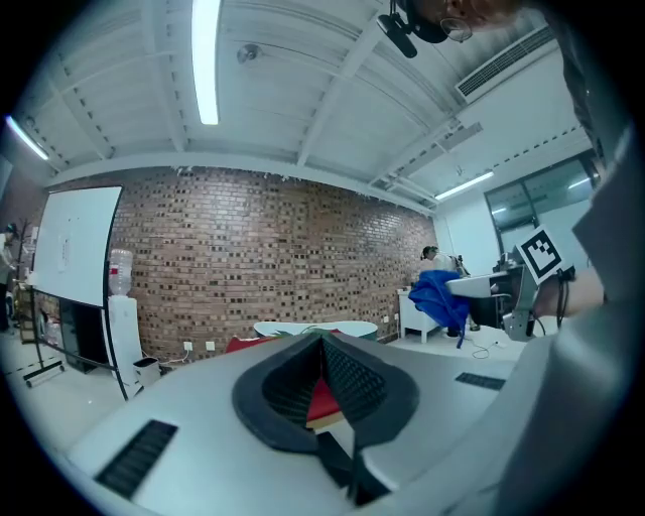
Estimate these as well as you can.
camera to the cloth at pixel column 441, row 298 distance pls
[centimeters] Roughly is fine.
Approximately 24 centimeters.
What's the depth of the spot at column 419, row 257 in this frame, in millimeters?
Approximately 3365 millimeters.
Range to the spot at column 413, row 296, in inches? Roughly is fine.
Approximately 12 inches.
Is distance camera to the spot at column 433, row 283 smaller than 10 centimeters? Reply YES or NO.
NO.
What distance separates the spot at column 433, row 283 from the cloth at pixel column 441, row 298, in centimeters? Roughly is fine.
Approximately 3 centimeters.
